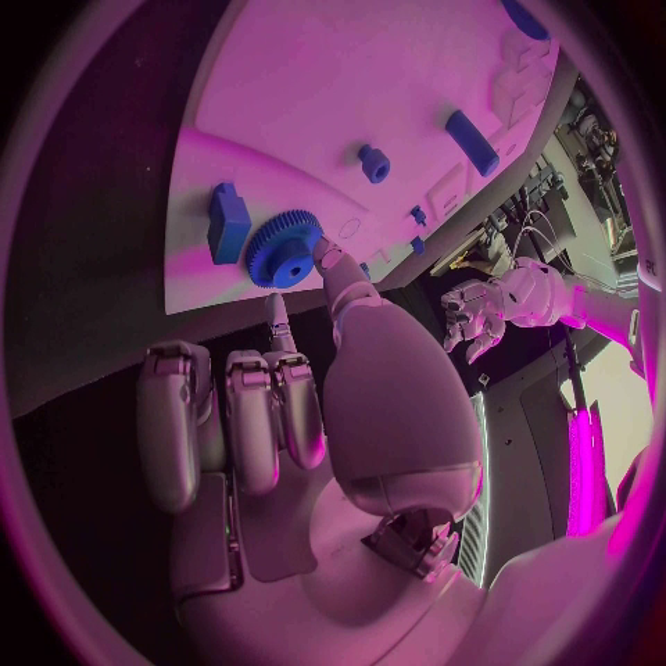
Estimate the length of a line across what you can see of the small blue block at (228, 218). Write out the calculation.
Actual size ≈ 3.2 cm
Edge pixels: (228, 182), (228, 264)
Size in the image = 264 - 182 = 82 px
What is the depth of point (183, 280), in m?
0.099
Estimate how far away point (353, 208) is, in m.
0.140
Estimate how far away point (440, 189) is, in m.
0.164
